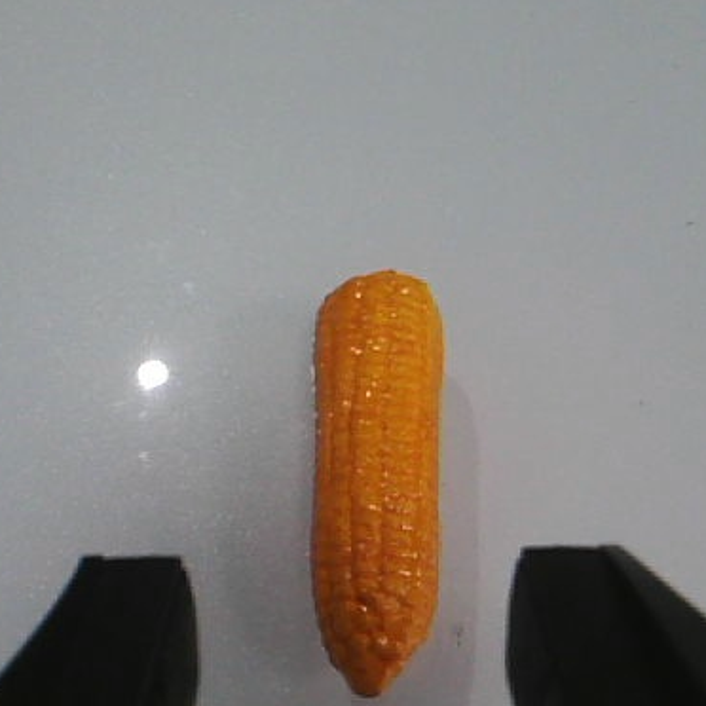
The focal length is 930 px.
Measure the width of the corn from the image. Report lengths in centimetres. 3.7
What depth does the camera see the corn at (centimetres)? 27.0
how big is the corn lengthwise
Report lengths in centimetres. 13.4
